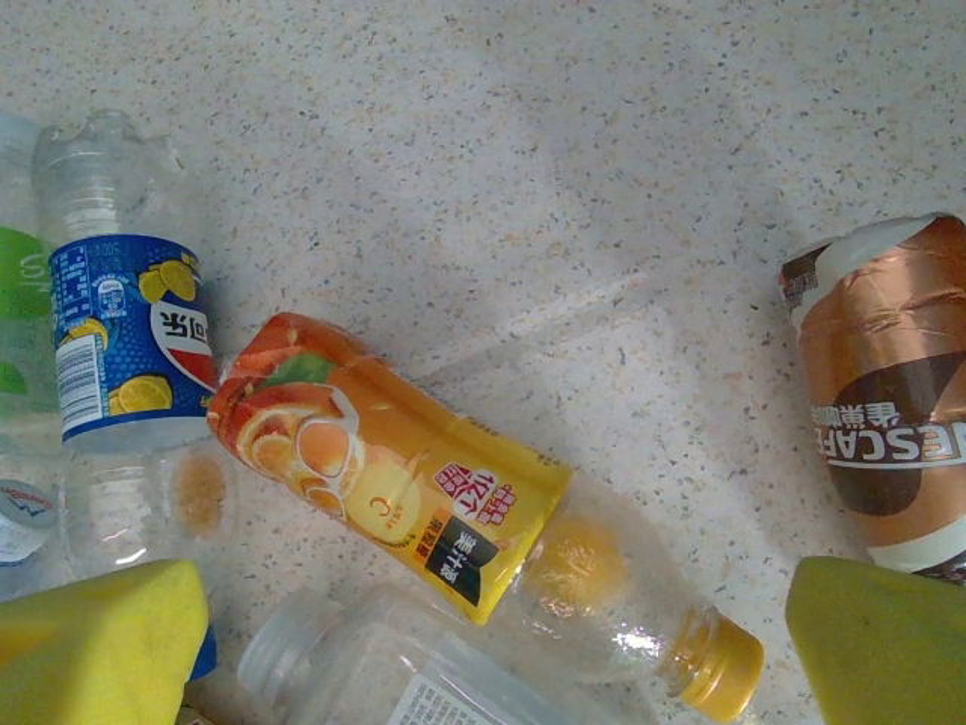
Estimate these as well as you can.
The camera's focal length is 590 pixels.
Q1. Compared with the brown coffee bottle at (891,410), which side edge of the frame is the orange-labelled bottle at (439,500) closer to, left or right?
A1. left

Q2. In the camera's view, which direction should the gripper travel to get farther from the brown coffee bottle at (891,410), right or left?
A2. left

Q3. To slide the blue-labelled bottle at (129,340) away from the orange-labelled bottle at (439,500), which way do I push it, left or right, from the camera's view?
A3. left

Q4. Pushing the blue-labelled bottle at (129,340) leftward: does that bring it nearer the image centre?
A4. no

